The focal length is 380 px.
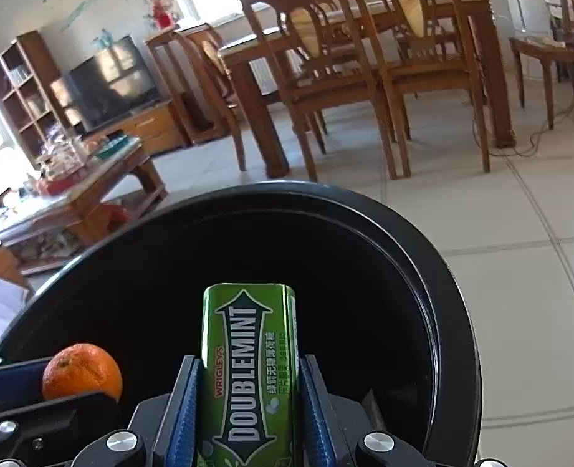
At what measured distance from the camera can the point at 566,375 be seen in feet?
2.325

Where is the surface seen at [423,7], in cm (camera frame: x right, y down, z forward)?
(54.1, -87.9, 123.7)

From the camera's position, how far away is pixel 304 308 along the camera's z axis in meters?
0.234

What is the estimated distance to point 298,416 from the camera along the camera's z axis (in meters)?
0.104

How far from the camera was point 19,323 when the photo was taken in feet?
0.703

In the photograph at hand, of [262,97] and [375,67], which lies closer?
[375,67]

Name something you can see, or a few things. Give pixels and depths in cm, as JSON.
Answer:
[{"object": "gum pack", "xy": [250, 422], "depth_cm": 10.1}]

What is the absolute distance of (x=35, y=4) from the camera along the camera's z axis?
302.9cm

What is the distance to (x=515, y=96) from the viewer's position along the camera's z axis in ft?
7.043

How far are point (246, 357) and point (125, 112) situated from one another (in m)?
3.829

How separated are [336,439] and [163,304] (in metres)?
0.208

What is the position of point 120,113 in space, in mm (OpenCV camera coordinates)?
(-1587, -1224, 3411)

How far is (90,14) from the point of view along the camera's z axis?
3.102m

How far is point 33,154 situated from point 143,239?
15.144 feet

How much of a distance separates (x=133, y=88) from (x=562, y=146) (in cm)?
337.9

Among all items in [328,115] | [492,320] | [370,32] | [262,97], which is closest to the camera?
[492,320]

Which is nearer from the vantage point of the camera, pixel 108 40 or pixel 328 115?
pixel 328 115

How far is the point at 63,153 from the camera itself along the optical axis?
2.210m
